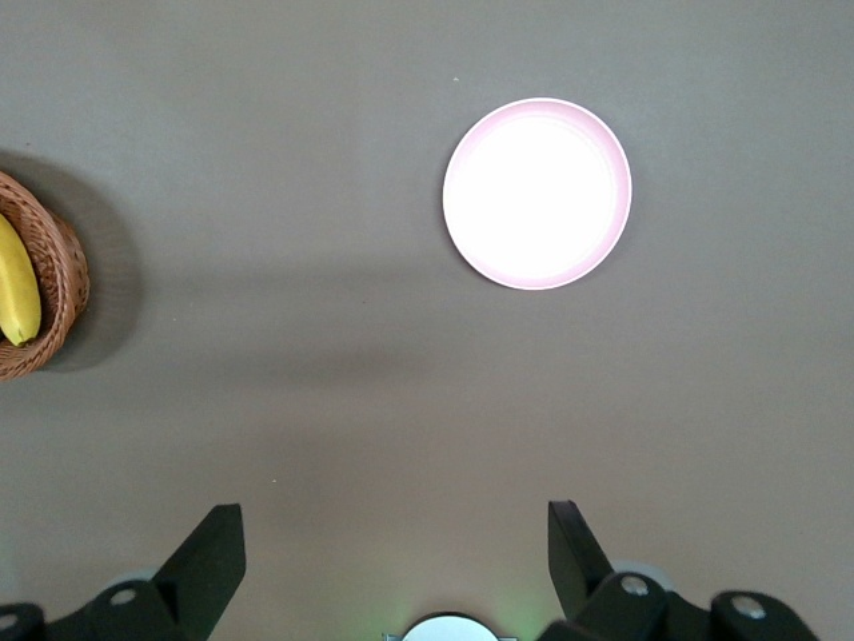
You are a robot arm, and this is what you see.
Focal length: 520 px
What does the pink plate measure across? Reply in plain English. roughly 19.7 centimetres
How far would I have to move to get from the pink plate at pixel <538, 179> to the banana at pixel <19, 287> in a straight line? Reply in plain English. My estimate is 57.7 centimetres.
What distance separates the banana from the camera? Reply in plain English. It's about 55.8 centimetres away.
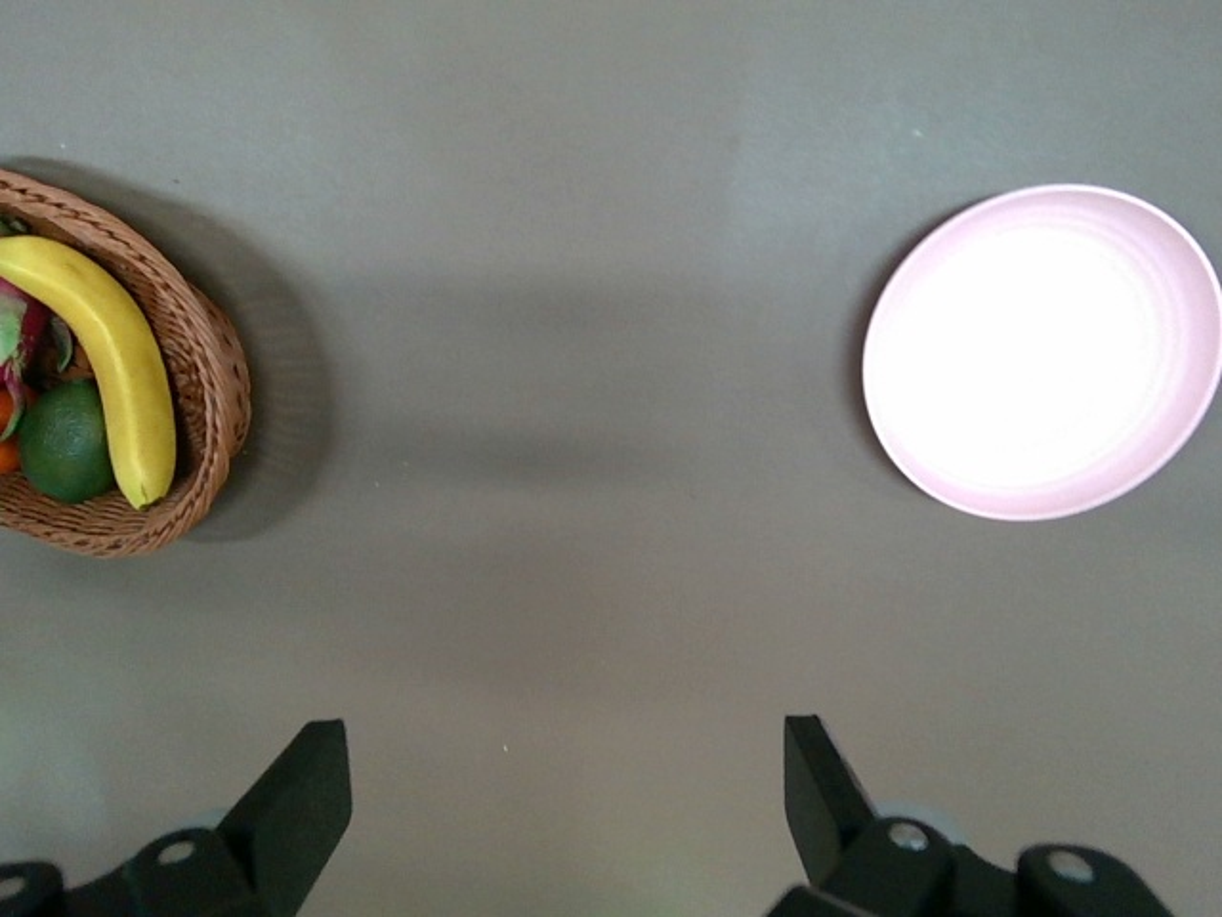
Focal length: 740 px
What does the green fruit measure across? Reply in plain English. roughly 5.4 centimetres
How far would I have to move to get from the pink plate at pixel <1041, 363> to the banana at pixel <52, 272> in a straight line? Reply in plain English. My estimate is 61.8 centimetres.
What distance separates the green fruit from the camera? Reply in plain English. It's about 49.4 centimetres away.
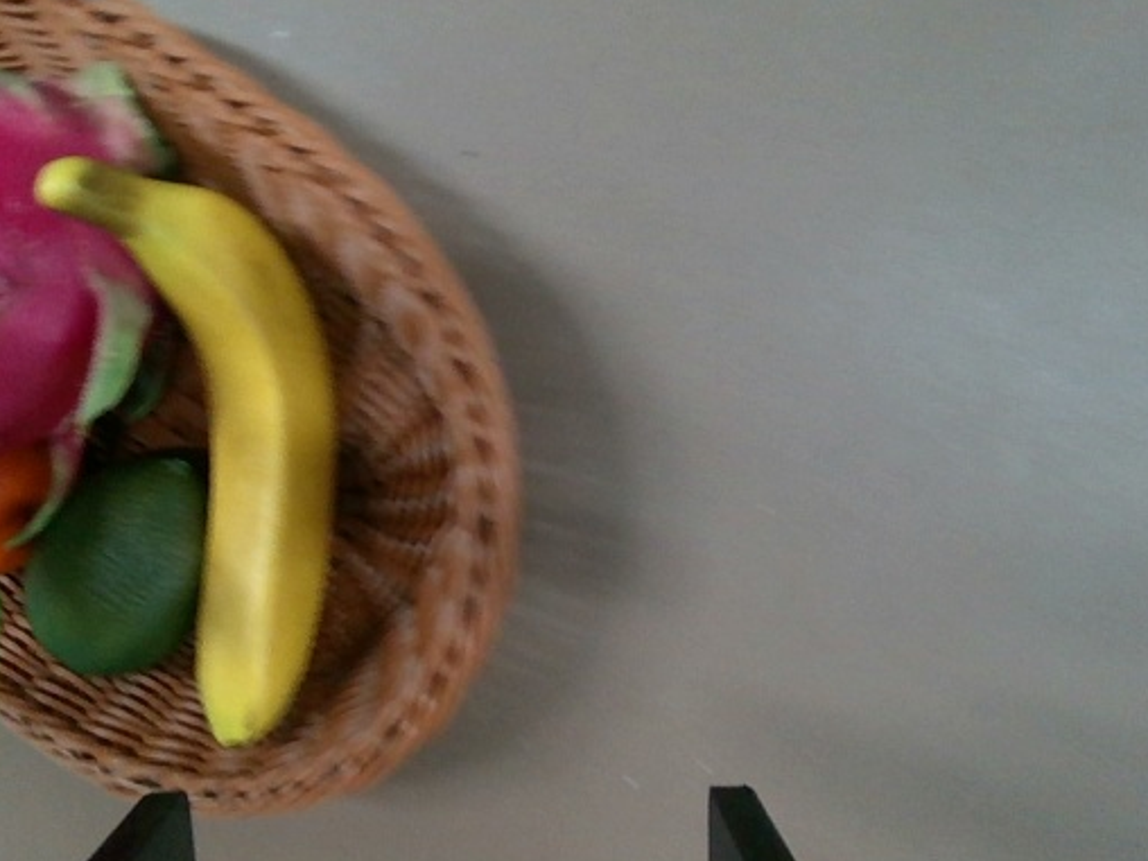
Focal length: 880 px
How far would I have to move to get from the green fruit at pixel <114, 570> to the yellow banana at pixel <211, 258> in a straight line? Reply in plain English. My estimate is 11.0 centimetres.
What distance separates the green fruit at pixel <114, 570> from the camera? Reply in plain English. It's about 29.4 centimetres away.
